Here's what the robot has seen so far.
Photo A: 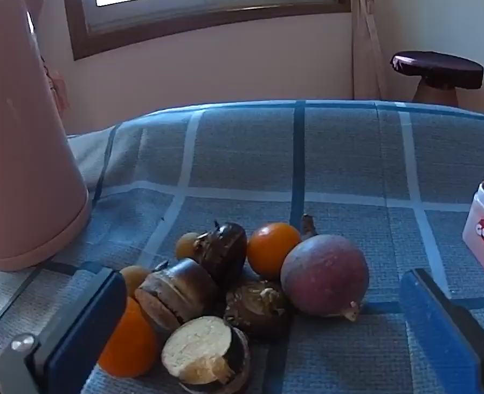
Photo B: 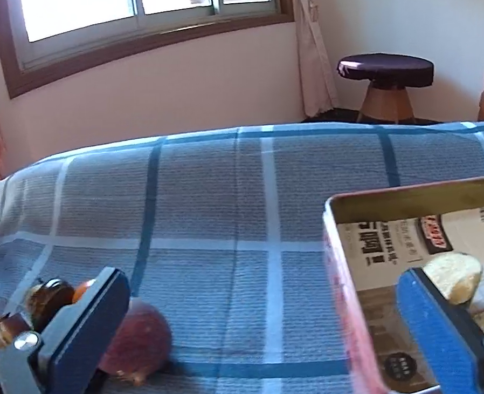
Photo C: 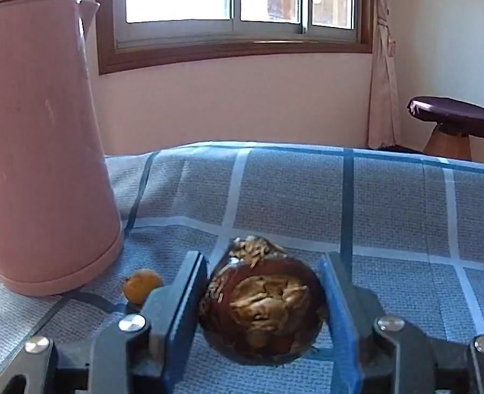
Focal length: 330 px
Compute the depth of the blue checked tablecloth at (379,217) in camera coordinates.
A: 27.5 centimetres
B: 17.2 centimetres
A
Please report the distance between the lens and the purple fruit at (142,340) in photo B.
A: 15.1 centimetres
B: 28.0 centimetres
A
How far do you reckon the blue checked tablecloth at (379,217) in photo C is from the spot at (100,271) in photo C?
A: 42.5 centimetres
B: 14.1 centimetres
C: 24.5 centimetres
C
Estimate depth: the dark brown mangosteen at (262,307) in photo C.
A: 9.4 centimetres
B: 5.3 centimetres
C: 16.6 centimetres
A
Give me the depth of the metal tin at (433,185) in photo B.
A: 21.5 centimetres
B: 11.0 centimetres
A
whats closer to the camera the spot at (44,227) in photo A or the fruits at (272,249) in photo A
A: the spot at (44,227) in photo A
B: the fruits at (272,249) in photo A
B
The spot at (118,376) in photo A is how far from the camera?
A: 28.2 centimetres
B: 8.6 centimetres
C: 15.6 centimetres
C
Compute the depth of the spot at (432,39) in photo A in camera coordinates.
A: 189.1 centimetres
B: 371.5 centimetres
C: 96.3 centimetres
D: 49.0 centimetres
A
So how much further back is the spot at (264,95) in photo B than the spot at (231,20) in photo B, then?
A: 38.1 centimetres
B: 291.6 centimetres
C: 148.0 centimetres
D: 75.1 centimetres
A
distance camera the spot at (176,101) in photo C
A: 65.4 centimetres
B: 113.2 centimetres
B
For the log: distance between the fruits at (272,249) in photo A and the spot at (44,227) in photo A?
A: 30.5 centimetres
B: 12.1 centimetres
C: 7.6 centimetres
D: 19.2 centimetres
D
